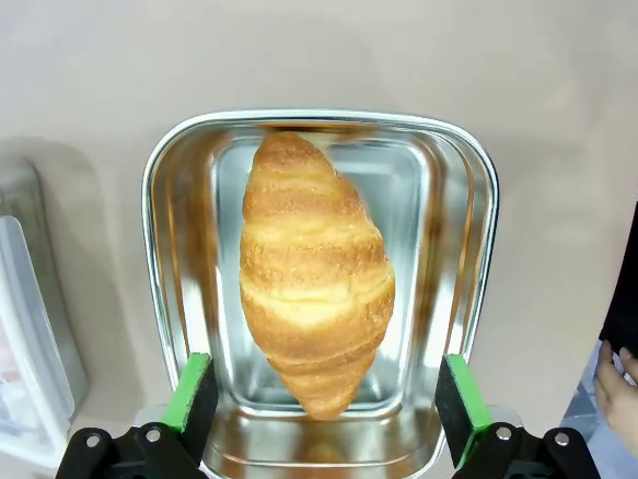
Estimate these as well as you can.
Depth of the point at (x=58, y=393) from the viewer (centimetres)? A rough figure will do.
17 centimetres
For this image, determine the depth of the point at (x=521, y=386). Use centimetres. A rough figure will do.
23 centimetres
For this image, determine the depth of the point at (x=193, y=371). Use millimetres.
117 millimetres
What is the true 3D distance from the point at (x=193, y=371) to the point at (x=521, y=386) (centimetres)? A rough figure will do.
21 centimetres
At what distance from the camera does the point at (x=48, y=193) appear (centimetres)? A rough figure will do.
18 centimetres
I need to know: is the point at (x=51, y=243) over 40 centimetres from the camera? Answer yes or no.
No
